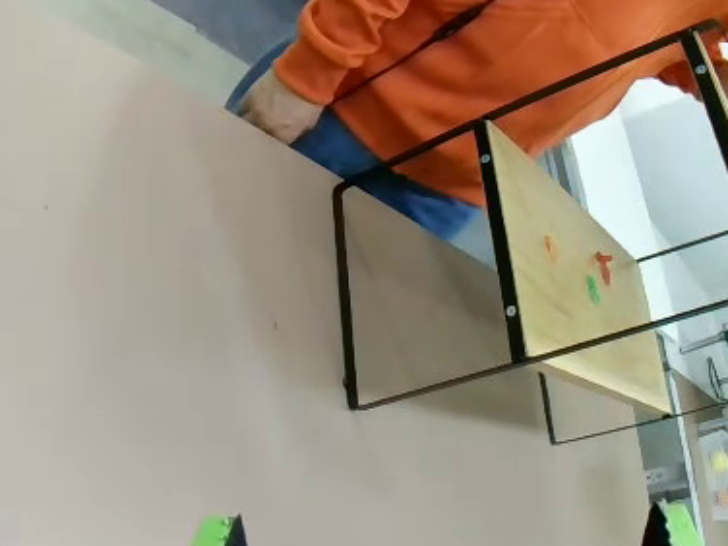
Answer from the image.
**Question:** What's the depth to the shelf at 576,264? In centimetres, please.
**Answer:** 61.8 cm

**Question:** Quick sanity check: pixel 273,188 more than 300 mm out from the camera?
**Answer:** yes

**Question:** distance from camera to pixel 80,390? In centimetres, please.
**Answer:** 37.4 cm

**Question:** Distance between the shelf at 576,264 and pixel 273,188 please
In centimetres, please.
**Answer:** 27.8 cm

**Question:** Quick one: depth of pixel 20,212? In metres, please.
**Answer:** 0.383 m

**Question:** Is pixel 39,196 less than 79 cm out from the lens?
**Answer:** yes

